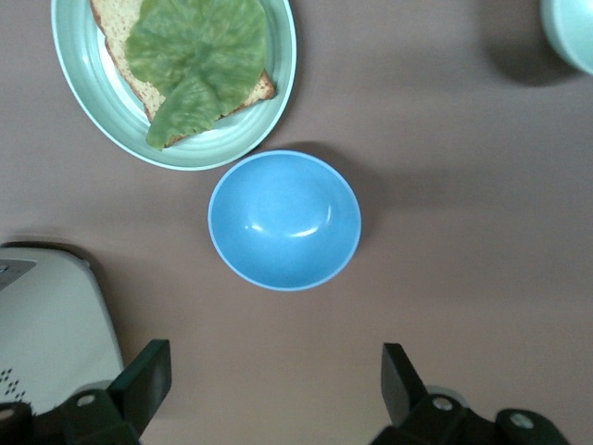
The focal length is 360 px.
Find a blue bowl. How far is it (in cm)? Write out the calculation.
Pixel: (284, 212)
Endpoints: (208, 220), (360, 220)
Size in pixels = 360 - 208 = 152 px
True size: about 13.6 cm
Distance = focal length * true size / size in pixels = 360 * 13.6 / 152 = 32.2 cm
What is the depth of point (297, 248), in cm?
36.3
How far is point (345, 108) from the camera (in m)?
0.324
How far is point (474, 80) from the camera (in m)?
0.306
